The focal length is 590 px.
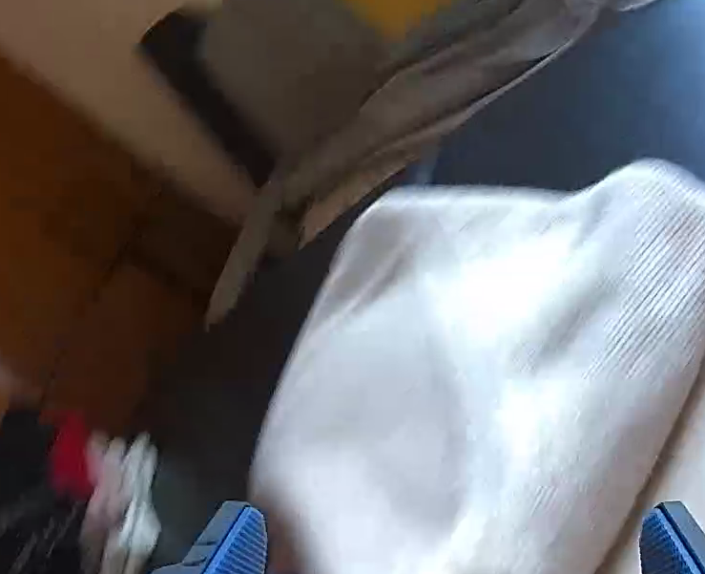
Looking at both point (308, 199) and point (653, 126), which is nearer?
point (653, 126)

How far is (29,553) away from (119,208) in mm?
1318

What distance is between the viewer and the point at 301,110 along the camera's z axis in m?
1.166

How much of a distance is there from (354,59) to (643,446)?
3.280ft

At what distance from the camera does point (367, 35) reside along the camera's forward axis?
3.333 feet

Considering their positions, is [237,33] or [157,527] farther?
[237,33]

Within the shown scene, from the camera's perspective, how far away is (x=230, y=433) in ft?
1.892

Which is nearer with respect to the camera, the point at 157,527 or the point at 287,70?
the point at 157,527

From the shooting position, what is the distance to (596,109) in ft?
1.271

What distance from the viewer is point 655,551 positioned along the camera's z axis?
0.097 meters

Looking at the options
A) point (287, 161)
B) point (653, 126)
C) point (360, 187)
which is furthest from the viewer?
point (287, 161)

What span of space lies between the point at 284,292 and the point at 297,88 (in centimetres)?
62.2

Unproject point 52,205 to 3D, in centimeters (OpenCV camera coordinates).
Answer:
(-74.2, -20.7, 130.2)

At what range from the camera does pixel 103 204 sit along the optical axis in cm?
140.4

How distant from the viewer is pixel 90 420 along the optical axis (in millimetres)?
1156

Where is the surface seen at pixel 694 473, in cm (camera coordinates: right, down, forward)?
(12.6, 6.9, 18.4)

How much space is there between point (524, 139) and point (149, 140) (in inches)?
53.03

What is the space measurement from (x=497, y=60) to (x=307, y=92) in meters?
0.477

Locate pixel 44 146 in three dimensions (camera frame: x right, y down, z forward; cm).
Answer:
(-80.9, -37.0, 134.4)

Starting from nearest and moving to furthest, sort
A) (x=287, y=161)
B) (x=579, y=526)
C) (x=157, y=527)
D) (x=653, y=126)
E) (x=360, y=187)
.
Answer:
(x=579, y=526) < (x=653, y=126) < (x=157, y=527) < (x=360, y=187) < (x=287, y=161)

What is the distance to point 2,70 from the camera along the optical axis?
4.355ft

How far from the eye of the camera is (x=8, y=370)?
3.542 ft

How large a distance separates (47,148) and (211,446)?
3.687 feet
